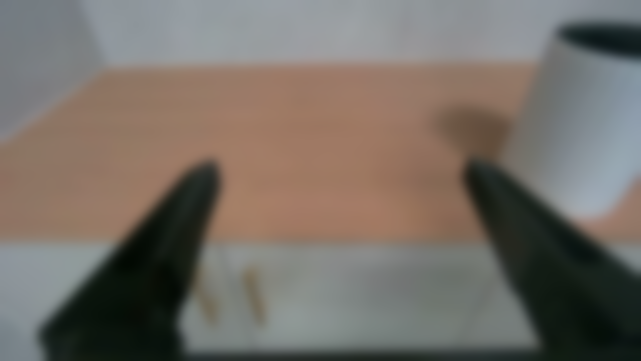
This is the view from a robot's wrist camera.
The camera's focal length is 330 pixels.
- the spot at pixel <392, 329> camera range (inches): 24
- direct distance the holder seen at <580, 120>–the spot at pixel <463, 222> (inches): 7
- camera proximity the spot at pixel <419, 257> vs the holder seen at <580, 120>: holder seen at <580, 120>
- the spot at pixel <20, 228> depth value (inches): 17
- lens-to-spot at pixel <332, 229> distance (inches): 16
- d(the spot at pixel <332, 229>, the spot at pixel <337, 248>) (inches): 1
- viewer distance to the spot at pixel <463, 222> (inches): 16
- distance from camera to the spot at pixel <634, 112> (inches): 13
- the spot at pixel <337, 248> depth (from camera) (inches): 17
